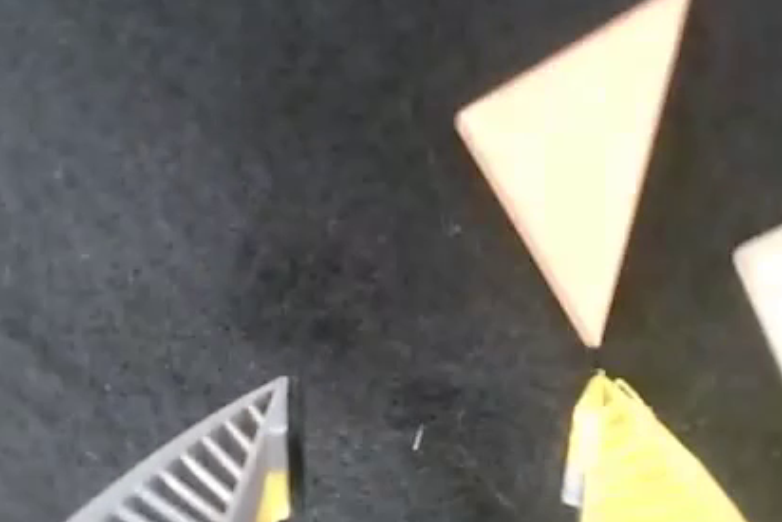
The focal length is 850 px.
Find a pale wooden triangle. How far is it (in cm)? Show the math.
Location: (581, 143)
Edge pixels: (458, 115), (647, 165)
Size in pixels = sqrt((647 - 458)^2 + (165 - 115)^2) = 196 px
Physical size: about 3.0 cm
Distance = focal length * physical size / size in pixels = 850 * 3.0 / 196 = 13.0 cm
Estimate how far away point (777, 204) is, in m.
0.13
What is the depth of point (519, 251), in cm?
13.9
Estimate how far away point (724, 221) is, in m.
0.13
